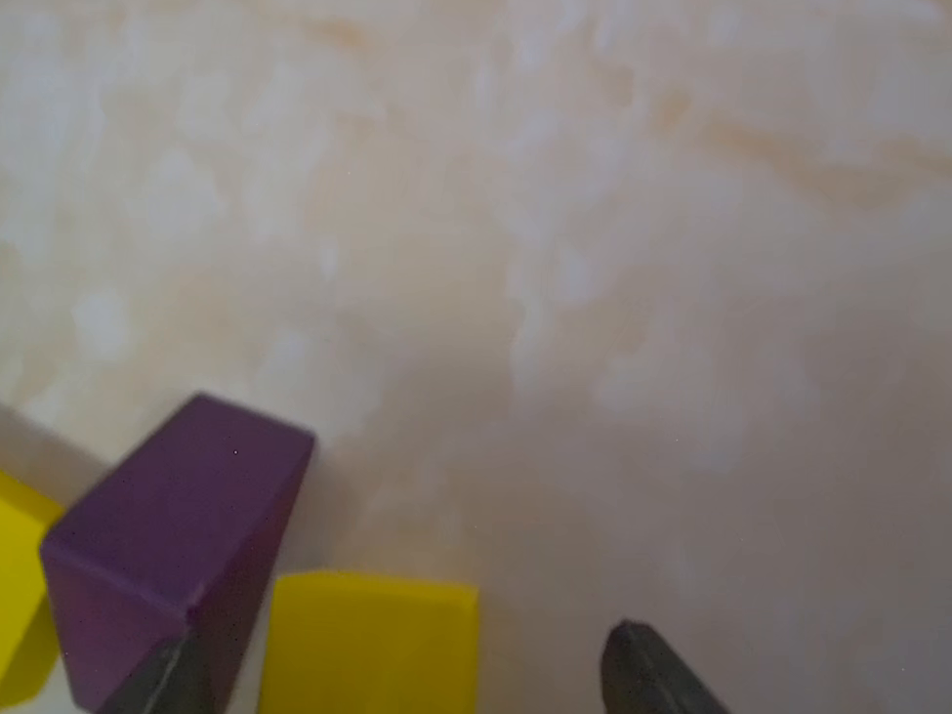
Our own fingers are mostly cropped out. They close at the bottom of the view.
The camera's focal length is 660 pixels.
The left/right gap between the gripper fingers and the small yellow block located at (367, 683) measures 6 mm left.
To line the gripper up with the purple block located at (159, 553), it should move 39 mm left and 8 mm up.
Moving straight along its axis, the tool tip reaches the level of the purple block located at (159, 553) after 13 mm.
